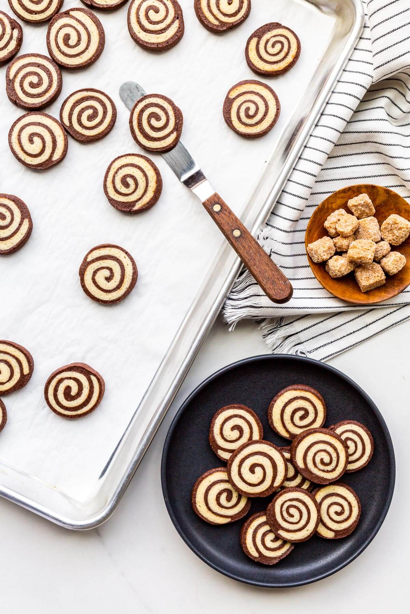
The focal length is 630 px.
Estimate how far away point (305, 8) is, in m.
0.508
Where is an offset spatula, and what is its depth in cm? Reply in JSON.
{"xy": [219, 212], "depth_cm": 48.3}
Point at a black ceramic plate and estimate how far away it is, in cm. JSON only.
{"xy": [202, 458], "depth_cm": 50.9}
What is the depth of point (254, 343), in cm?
53.1
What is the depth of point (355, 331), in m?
0.522
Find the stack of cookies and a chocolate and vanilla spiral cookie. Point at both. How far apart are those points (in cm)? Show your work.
Stack of cookies: pixel (283, 474), depth ~ 49.6 cm
Chocolate and vanilla spiral cookie: pixel (75, 38), depth ~ 50.4 cm
Difference in the image plane ~ 38.6 cm
Depth difference = 50.4 - 49.6 = 0.8 cm
Straight-line distance = sqrt(difference in the image plane**2 + depth difference**2) = sqrt(38.6**2 + 0.8**2) = 38.6 cm
